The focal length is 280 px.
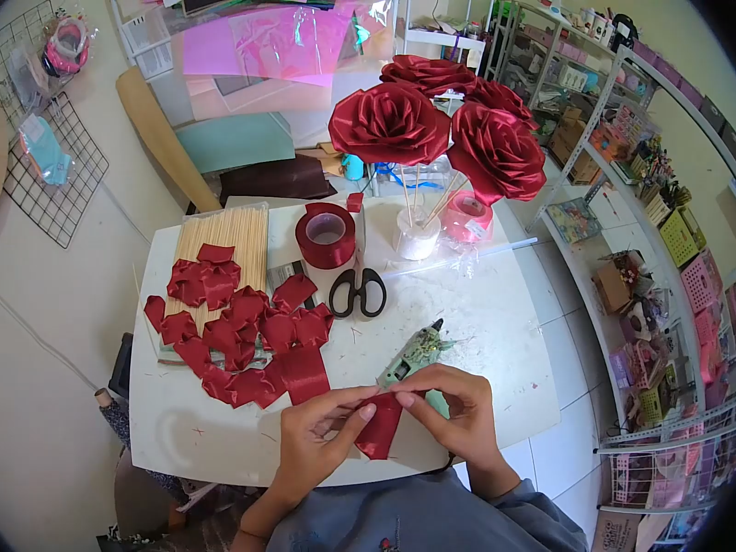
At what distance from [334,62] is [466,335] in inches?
36.49

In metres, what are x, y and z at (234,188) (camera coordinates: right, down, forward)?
(-0.672, -0.443, 1.272)

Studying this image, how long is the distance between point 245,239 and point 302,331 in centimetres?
16.2

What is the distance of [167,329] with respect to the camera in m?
0.30

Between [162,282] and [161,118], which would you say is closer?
[162,282]

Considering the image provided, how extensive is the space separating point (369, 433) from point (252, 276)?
24.5 cm

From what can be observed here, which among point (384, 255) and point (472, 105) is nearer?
point (472, 105)

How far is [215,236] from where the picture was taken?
1.225ft

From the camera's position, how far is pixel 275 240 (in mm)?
400

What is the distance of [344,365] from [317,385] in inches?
1.57

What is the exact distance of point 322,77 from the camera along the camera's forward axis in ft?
2.63

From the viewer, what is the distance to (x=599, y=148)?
72.2 cm

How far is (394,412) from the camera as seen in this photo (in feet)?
0.72

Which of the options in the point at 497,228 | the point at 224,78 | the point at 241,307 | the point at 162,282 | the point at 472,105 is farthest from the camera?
the point at 224,78

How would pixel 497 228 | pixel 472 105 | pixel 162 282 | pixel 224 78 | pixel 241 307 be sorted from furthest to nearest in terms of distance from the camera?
pixel 224 78, pixel 497 228, pixel 162 282, pixel 241 307, pixel 472 105

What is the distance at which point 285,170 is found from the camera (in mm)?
1305

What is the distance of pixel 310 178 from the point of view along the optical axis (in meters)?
1.31

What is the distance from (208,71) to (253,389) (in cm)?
101.7

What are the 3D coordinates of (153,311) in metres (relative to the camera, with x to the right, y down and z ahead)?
(-0.315, 0.055, 0.328)

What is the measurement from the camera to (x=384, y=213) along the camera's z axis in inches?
16.87

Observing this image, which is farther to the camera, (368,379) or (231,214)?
(231,214)

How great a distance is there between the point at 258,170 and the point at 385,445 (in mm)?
1383

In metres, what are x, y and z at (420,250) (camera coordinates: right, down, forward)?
(0.067, -0.032, 0.354)
